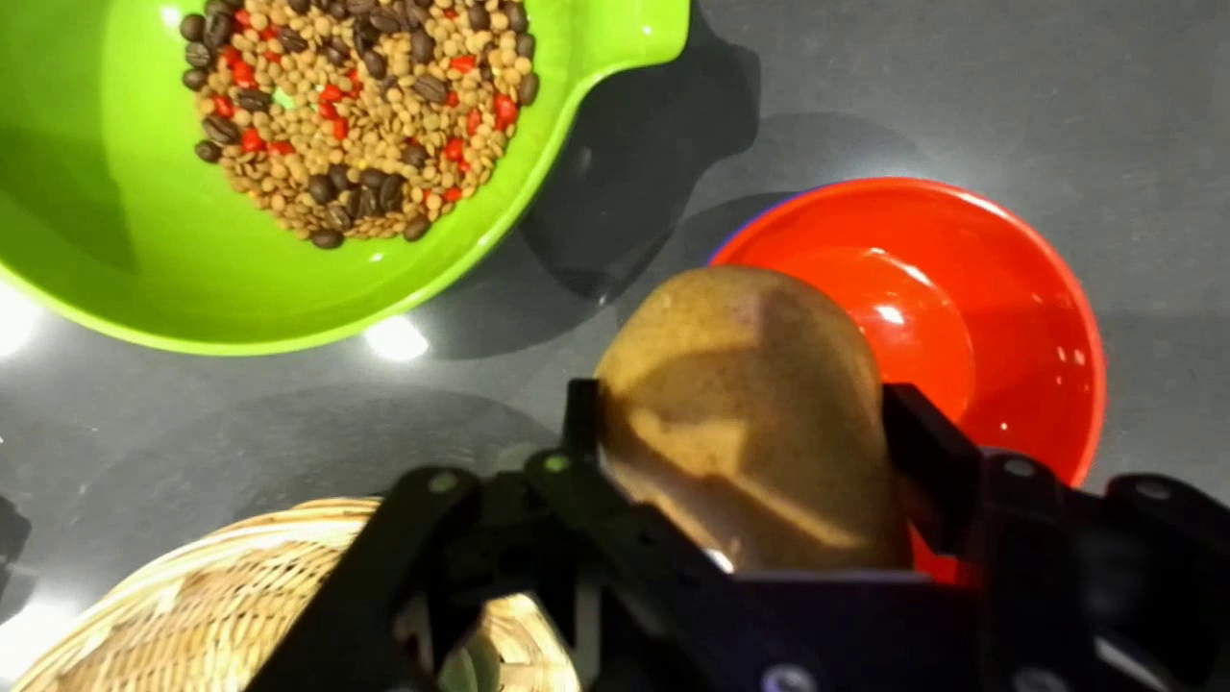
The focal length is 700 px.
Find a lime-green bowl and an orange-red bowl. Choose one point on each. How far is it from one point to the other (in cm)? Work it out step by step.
Lime-green bowl: at (191, 249), depth ≈ 23.2 cm
Orange-red bowl: at (1018, 308), depth ≈ 23.9 cm
Offset in the image plane ≈ 27.6 cm
Depth offset = 23.9 - 23.2 = 0.7 cm
Straight-line distance = √(offset in the image plane² + depth offset²) = √(27.6² + 0.7²) = 27.6 cm
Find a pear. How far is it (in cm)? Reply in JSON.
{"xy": [739, 383], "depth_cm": 14.4}
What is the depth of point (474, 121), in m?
0.241
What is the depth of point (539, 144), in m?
0.193
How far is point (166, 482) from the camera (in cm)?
27.8
